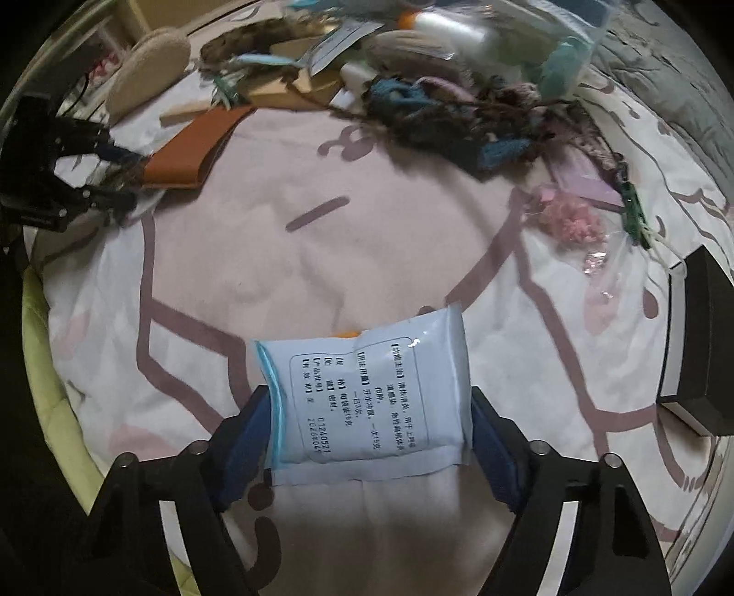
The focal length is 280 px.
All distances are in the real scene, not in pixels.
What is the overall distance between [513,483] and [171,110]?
39.7cm

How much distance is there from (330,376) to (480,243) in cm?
9.6

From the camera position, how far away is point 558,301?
11.9 centimetres

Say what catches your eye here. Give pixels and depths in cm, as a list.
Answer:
- pale blue sachet (367,390): 10.5 cm

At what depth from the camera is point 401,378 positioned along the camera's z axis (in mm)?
105

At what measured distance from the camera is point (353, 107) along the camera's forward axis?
0.521 ft

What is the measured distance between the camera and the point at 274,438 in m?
0.103

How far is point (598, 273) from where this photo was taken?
0.405ft

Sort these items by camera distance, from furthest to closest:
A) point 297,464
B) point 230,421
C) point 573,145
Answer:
point 573,145
point 297,464
point 230,421

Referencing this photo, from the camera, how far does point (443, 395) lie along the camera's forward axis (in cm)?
10.3

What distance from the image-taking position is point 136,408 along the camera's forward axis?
0.384ft

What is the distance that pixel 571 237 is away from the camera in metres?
0.126

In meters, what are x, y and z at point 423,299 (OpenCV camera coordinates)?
(0.025, -0.007, 0.128)

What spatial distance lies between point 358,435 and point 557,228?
0.145 m

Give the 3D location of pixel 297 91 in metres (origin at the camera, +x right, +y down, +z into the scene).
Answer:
(-0.056, -0.175, 0.165)

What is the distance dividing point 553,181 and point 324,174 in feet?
0.493

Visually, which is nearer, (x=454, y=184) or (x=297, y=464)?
(x=297, y=464)

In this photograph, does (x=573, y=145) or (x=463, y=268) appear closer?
(x=463, y=268)
